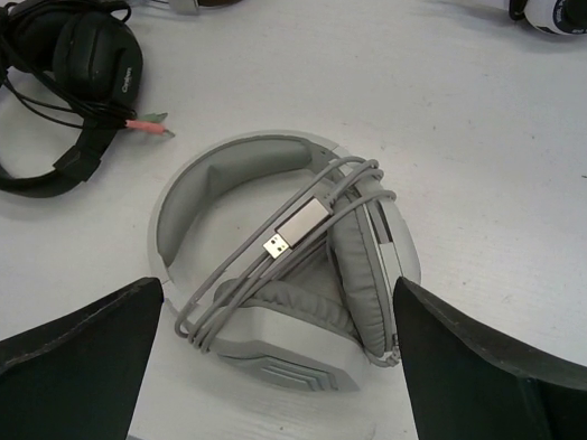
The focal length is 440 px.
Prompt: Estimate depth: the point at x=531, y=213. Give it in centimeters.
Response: Approximately 35.3 cm.

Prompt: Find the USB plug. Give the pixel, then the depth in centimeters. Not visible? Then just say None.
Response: x=297, y=230, 26.9 cm

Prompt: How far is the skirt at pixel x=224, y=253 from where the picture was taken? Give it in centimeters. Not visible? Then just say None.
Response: None

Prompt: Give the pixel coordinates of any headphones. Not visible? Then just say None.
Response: x=272, y=179

